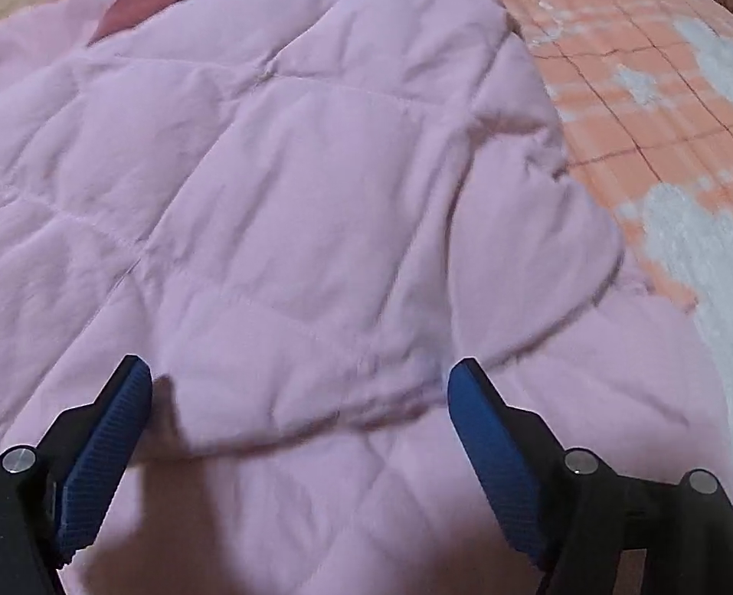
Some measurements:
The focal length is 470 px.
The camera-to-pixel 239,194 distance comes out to 12.6 cm.
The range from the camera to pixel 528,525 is 7.2 cm.
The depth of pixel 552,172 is 13.0 cm.
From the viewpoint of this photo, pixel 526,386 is 11.7 cm away.
